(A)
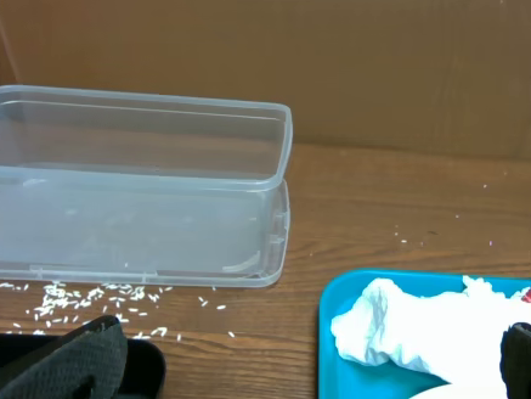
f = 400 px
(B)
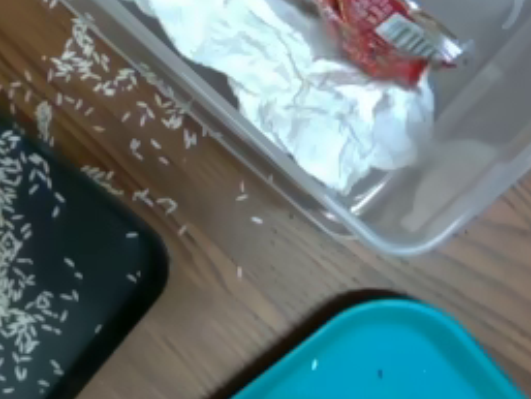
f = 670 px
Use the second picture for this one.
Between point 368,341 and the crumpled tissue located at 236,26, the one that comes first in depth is the crumpled tissue located at 236,26.
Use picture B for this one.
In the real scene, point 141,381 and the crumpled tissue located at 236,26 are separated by eight inches, point to point.
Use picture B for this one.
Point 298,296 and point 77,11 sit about eight inches from each other.
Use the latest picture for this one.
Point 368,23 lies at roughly thirteen inches from the camera.
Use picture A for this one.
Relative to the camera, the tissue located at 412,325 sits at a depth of ten inches.
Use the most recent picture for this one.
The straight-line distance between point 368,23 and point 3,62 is seven inches.
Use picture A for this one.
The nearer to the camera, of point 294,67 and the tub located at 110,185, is the tub located at 110,185.
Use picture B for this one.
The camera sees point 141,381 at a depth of fourteen inches.
